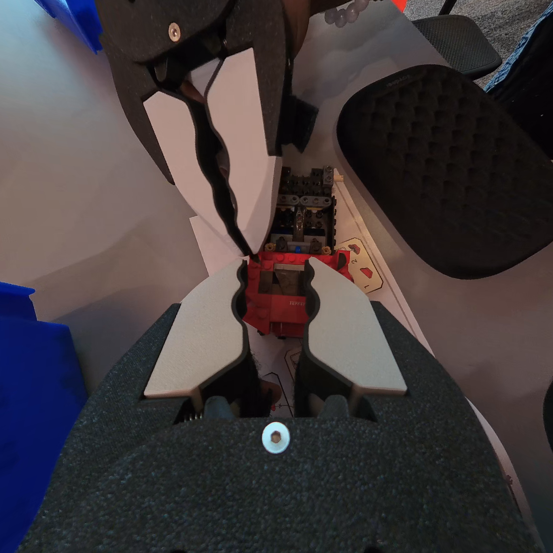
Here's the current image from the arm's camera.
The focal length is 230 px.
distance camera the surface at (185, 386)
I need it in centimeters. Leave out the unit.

6.4

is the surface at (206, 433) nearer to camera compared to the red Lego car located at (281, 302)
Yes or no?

Yes

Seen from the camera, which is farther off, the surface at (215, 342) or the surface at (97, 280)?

surface at (97, 280)

